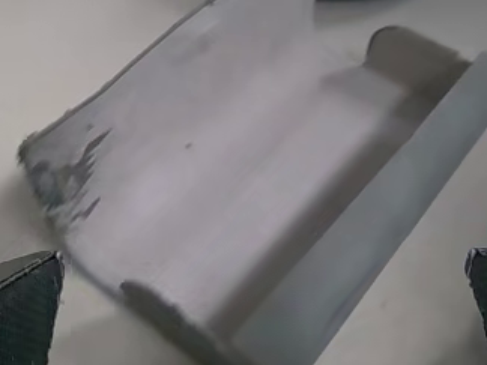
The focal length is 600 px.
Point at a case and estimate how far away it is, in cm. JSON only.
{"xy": [290, 218], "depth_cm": 21.0}
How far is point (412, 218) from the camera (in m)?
0.188
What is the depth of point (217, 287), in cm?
19.1
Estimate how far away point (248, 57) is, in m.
0.237
